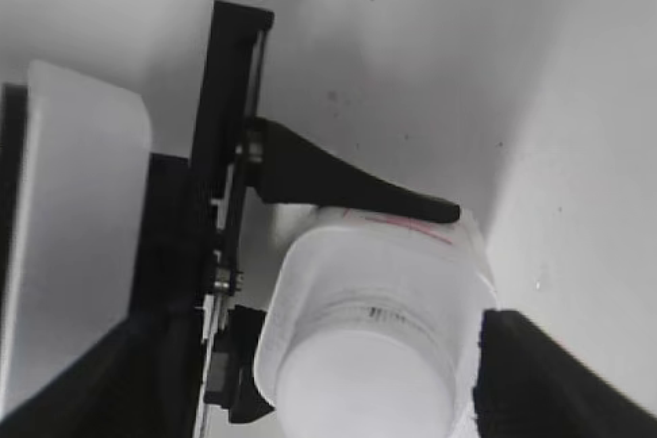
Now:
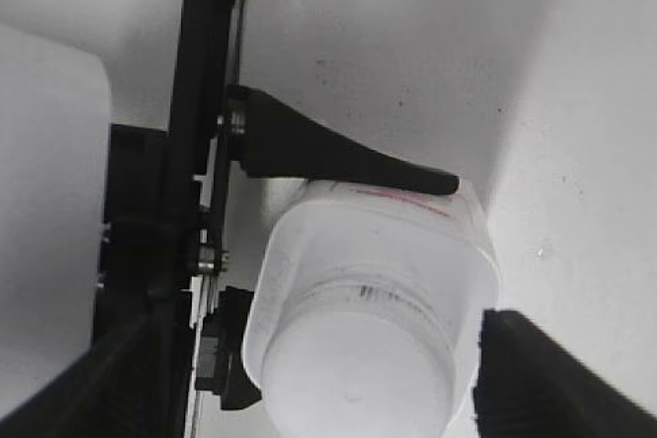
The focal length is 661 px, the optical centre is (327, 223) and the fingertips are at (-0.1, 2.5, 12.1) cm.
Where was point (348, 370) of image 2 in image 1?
[356, 385]
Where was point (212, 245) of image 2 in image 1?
[228, 265]
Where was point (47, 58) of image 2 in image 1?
[98, 96]
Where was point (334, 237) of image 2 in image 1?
[345, 261]
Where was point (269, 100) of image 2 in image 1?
[285, 132]
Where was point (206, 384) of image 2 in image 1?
[214, 398]
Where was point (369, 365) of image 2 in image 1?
[376, 381]
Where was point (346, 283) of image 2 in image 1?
[357, 304]
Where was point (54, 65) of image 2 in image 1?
[104, 102]
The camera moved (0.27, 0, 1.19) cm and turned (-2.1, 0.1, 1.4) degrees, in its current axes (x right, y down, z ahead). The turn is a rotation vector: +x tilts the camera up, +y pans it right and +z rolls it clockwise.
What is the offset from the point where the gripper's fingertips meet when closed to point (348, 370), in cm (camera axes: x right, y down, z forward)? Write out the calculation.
In image 1: (356, 385)
Lens distortion: small, but there's too little parallax to triangulate reliably
Depth: about 13.0 cm
Right of the camera = (x - centre x) * depth / focal length = (348 - 327) * 13.0 / 661 = 0.4 cm
Down from the camera = (y - centre y) * depth / focal length = (370 - 223) * 13.0 / 661 = 2.9 cm
Offset = (right, down, depth) - fingertips = (0.4, 2.9, 13.0) - (-0.1, 2.5, 12.1) = (0.5, 0.4, 0.9) cm
Would the fingertips close on that exact spot? maybe
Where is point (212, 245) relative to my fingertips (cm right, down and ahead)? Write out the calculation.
In image 1: (228, 265)
Lens distortion: small
Corrected for the turn = (228, 265) rotated by (2.1, -0.1, -1.4) degrees = (228, 243)
Parallax in x = 228 - 212 = 16 px
Pixels from centre = 228 - 327 = -99 px
Depth = (focal length * move right - pixels from centre * move ahead) / parallax = (661 * 0.27 - (-99) * 1.19) / 16 = (178.47 - (-117.81)) / 16 = 296.28 / 16 = 18.5 cm
Right of the camera = (x - centre x) * depth / focal length = (212 - 327) * 18.5 / 661 = -3.2 cm
Down from the camera = (y - centre y) * depth / focal length = (245 - 223) * 18.5 / 661 = 0.6 cm
Offset = (right, down, depth) - fingertips = (-3.2, 0.6, 18.5) - (-0.1, 2.5, 12.1) = (-3.1, -1.9, 6.4) cm
Would the fingertips close on that exact spot? no
